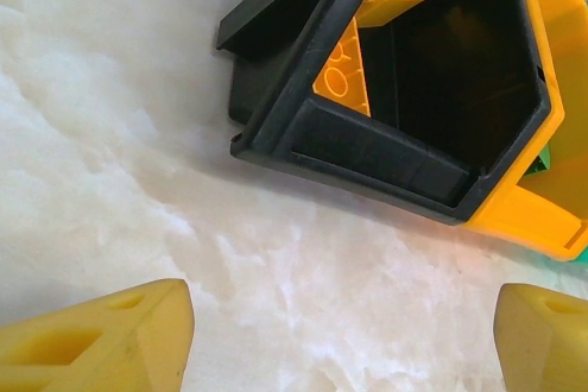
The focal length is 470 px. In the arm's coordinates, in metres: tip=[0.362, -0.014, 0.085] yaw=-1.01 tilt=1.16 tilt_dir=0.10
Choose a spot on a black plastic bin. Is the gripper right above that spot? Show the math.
Black plastic bin: pixel (360, 141)
Going straight down, the gripper lands at: (170, 332)
Gap right in the image ~ 0.037 m
Gap up in the image ~ 0.063 m
Image right, in the arm's axes = (cos(yaw), sin(yaw)) = (cos(-1.01), sin(-1.01)) = (0.532, -0.847)
Image up, in the arm's axes = (-sin(yaw), cos(yaw)) = (0.847, 0.532)
Move = gap right * image right + gap up * image up = 0.037 * (0.532, -0.847) + 0.063 * (0.847, 0.532) = (0.073, 0.002) m
New position = tip + move = (0.362, -0.014) + (0.073, 0.002) = (0.435, -0.012) m
Distance to move = sqrt(0.073**2 + 0.002**2) = 0.073 m
Lined up (within 0.02 m)? 0.073 >= 0.02, so no
